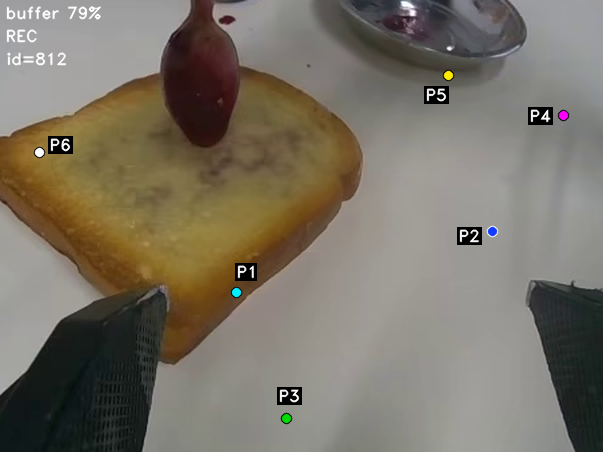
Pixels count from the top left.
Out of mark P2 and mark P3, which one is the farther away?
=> mark P2
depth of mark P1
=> 18.4 cm
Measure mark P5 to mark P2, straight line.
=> 14.0 cm
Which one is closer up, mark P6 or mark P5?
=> mark P6
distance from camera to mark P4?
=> 34.8 cm
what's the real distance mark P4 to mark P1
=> 27.3 cm
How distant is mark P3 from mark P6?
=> 13.4 cm
